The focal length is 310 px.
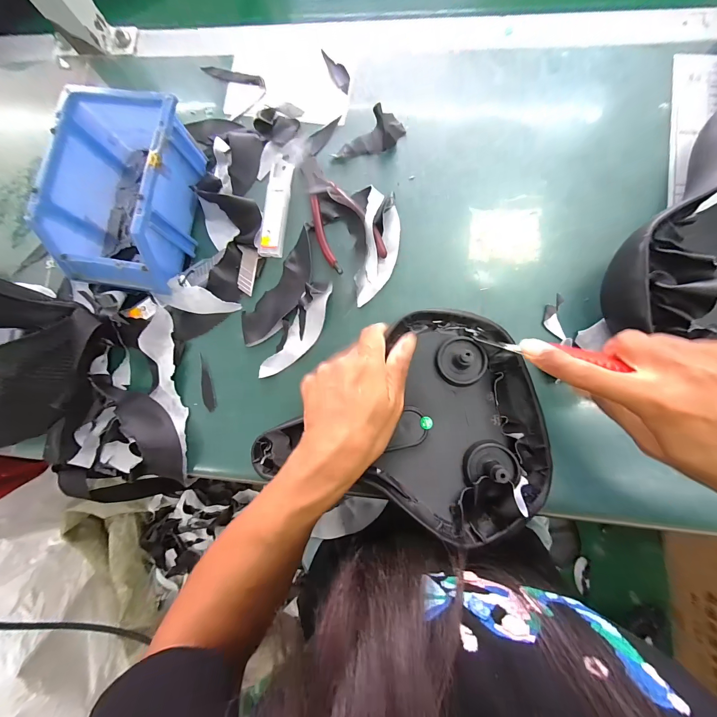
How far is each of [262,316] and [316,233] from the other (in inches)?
4.23

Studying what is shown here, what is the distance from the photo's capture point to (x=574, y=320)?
299 millimetres

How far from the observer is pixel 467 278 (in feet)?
1.059

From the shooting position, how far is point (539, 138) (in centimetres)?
33.4

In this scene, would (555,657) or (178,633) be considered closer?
(555,657)

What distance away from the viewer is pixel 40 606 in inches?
23.72

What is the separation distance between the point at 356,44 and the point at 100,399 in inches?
19.38

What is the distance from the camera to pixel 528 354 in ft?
0.722

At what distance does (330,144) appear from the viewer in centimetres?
34.8

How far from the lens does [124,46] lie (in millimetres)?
400

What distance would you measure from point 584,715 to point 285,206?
16.30 inches

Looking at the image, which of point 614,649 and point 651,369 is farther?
point 651,369

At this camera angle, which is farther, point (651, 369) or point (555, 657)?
point (651, 369)

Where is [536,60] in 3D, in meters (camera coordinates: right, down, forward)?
(0.200, -0.334, 0.345)

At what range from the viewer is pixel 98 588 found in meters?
0.739

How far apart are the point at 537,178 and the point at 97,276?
1.563 ft

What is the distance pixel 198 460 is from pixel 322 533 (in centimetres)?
19.3

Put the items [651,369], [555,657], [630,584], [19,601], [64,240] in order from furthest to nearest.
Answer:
[630,584]
[19,601]
[64,240]
[651,369]
[555,657]

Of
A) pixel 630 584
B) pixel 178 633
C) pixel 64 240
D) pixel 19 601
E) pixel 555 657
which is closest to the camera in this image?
pixel 555 657

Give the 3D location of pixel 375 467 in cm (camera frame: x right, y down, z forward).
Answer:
(1.4, 8.8, 24.9)

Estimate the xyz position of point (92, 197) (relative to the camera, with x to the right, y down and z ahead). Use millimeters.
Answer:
(-294, -178, 340)

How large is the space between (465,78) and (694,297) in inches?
12.75

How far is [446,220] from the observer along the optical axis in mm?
331
